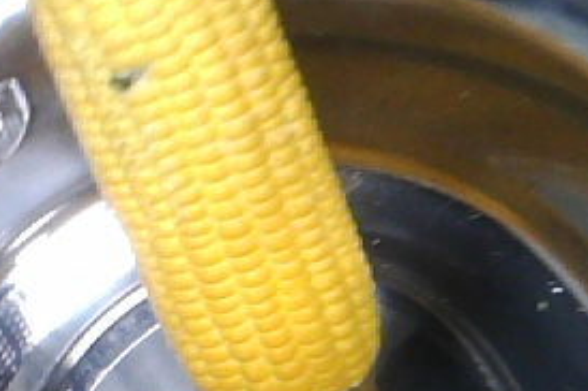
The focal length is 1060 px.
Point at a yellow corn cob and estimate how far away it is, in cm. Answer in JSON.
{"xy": [155, 16], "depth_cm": 19.5}
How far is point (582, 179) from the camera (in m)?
0.24
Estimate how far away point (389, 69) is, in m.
0.25
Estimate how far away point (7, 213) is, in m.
0.27
